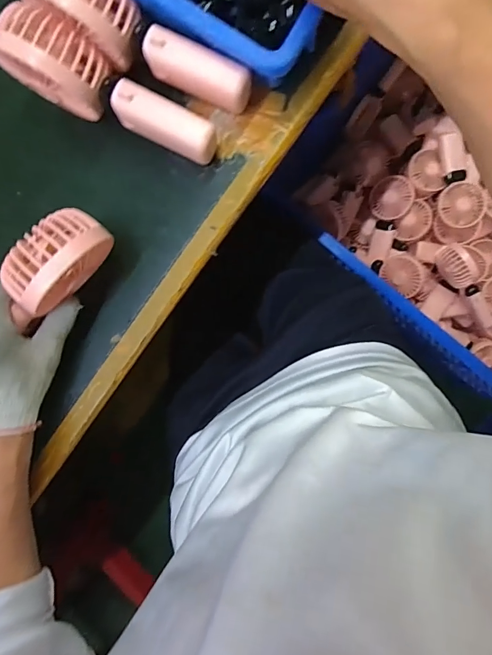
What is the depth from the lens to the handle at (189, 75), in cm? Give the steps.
Opposite edges: (142, 44), (250, 95)
Physical span across the view ≈ 9.3 cm
Span in the image = √((250 − 142)² + (95 − 44)²) = 119 px
Focal length ≈ 410 px
Depth = focal length × physical span ÷ span in the image = 410 × 9.3 ÷ 119 = 32.0 cm
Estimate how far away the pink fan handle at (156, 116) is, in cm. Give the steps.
Opposite edges: (111, 95), (216, 148)
Physical span across the view ≈ 9.7 cm
Span in the image = √((216 − 111)² + (148 − 95)²) = 118 px
Depth = focal length × physical span ÷ span in the image = 410 × 9.7 ÷ 118 = 33.7 cm
